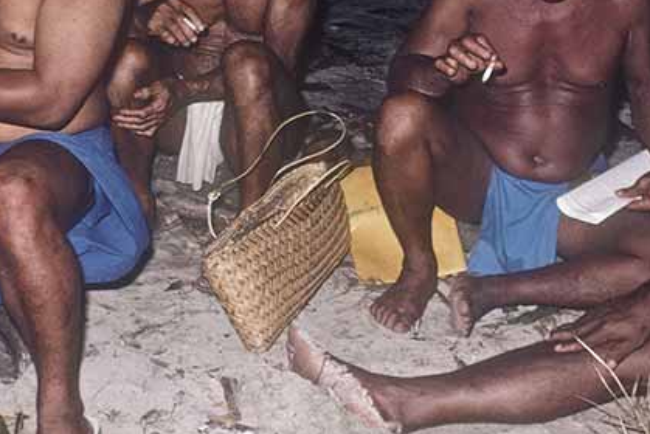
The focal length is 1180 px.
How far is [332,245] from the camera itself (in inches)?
163

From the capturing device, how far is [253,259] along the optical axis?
11.8 ft

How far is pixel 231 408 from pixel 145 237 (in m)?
0.60

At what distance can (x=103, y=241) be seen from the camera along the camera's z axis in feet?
12.0

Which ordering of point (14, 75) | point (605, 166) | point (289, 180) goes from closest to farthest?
point (14, 75) < point (289, 180) < point (605, 166)

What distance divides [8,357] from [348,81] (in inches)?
111

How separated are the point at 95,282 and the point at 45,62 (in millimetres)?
785

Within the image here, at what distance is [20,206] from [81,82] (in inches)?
16.7

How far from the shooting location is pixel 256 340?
12.2 feet

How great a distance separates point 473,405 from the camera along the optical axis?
353 cm

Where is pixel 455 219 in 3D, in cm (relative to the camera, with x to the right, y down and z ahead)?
(49, 1, 448)

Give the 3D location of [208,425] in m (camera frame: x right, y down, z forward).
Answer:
(-0.35, 0.62, 3.53)

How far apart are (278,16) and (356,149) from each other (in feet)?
2.97

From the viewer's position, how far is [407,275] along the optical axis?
4.18 metres

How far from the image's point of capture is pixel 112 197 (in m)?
3.58

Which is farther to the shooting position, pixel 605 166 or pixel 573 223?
pixel 605 166

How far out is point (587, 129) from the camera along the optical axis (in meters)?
4.32

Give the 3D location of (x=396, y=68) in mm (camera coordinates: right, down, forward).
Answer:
(256, -535, 4252)

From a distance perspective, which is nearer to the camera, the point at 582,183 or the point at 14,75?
the point at 14,75

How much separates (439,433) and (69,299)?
1164 millimetres

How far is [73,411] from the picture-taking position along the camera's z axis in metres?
3.32

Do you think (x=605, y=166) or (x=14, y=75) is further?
(x=605, y=166)

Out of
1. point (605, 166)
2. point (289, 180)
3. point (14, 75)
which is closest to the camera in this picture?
point (14, 75)
